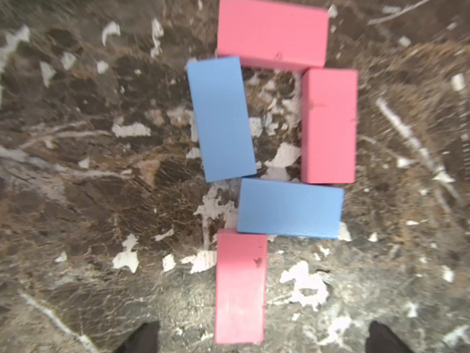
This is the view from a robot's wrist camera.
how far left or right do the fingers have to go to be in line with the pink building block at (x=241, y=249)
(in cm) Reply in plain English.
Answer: 1.2 centimetres left to line up with the pink building block at (x=241, y=249).
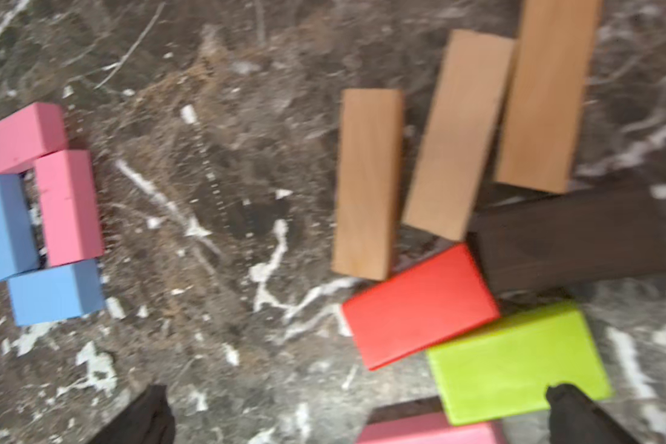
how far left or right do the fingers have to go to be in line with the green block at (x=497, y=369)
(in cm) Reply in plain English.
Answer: 5.3 centimetres right to line up with the green block at (x=497, y=369).
